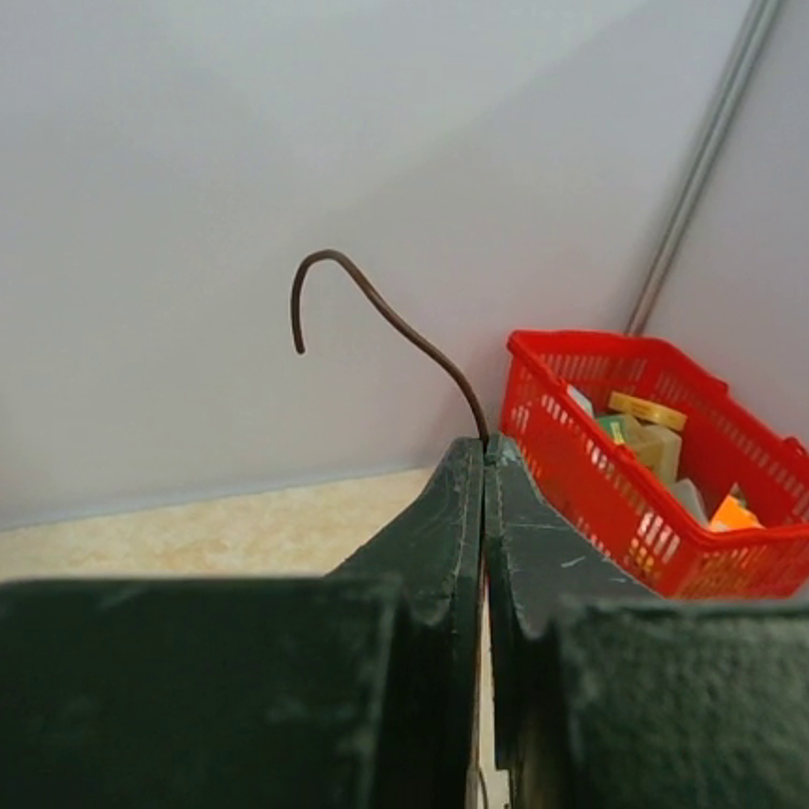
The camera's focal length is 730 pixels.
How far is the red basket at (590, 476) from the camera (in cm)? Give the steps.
Real size ≈ 49.3 cm
Edges: (510, 343), (803, 580)
Size in pixels = √((803 − 510)² + (580 − 343)²) = 377 px
Depth = focal length × real size / size in pixels = 730 × 49.3 / 377 = 95.5 cm
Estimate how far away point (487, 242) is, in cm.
97.9
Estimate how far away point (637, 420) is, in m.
1.109
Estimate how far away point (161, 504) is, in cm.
89.8
